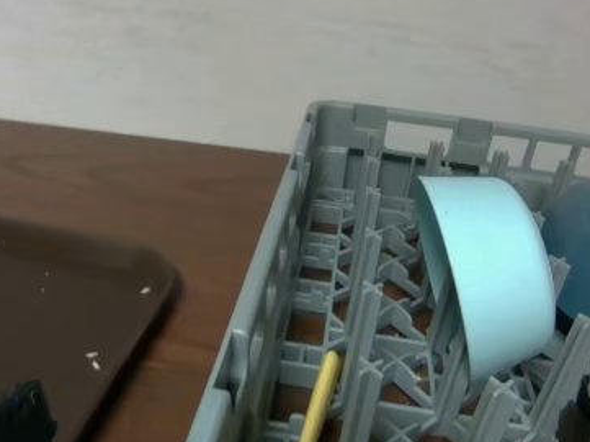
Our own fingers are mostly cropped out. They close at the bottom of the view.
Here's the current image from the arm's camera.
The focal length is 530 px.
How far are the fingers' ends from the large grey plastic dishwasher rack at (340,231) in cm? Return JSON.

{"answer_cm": 36.3}

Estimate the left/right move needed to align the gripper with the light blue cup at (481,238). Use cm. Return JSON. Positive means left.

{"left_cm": -8.4}

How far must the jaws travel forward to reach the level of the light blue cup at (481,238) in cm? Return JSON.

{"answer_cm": 15.5}

